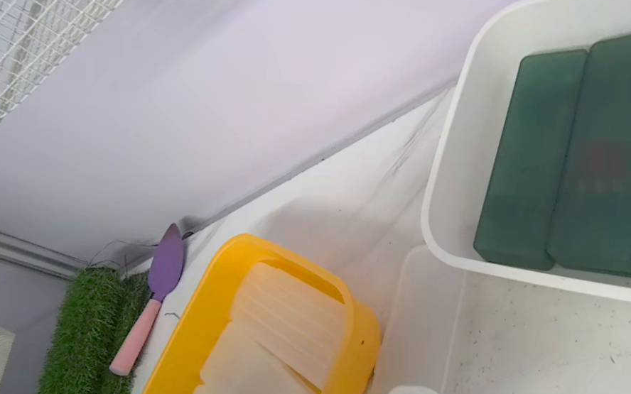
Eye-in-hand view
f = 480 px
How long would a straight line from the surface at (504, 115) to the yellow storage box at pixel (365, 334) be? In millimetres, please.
It comes to 242 mm.

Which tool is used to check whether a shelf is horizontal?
A spirit level

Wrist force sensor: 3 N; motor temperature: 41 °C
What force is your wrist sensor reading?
3 N

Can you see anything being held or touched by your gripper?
No, nothing visible

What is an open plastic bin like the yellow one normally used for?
It is normally used for storing and carrying things.

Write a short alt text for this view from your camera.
Open plastic bins sit on a white surface by a pale wall, near a pink-handled tool and some artificial grass.

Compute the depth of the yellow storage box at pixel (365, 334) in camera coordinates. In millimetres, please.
Roughly 435 mm from the viewpoint.

